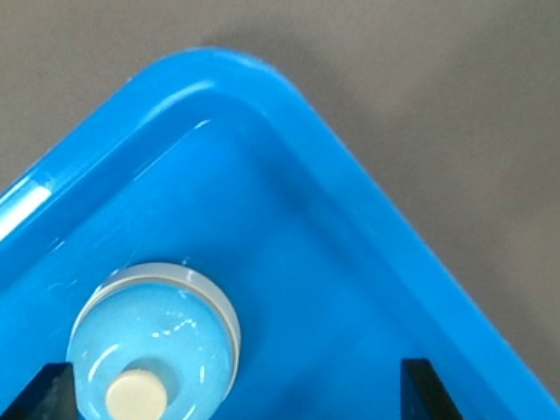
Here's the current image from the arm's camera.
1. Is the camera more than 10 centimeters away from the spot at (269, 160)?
Yes.
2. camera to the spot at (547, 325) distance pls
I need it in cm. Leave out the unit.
23.1
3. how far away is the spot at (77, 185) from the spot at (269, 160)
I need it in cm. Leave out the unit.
6.9
